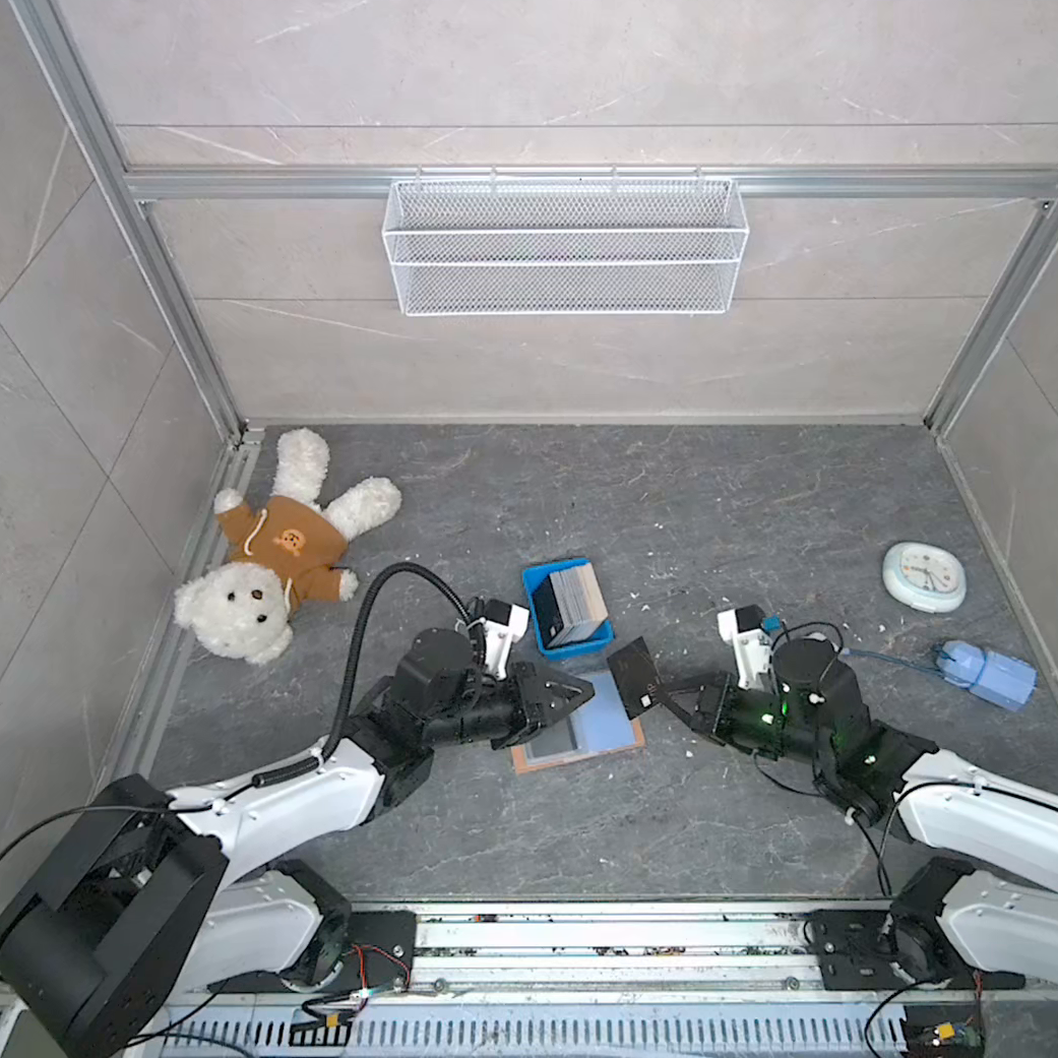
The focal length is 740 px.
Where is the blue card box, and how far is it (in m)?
(566, 597), 0.964 m
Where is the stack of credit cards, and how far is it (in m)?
(570, 604), 0.954 m
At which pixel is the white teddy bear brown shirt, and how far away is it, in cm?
(289, 548), 97.8 cm
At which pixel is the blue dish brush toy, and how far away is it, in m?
(979, 671), 0.902 m
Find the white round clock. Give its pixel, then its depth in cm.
(922, 577), 101.1 cm
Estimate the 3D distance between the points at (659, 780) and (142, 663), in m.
0.71
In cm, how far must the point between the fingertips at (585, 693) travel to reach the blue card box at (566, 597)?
18.1
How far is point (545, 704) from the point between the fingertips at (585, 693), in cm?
7.4
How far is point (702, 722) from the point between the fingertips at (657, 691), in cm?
10.1
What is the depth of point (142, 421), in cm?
101.5
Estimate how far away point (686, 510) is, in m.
1.12
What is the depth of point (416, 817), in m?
0.84
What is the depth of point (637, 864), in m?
0.81
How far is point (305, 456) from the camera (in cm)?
103.1
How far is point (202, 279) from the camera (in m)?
1.07
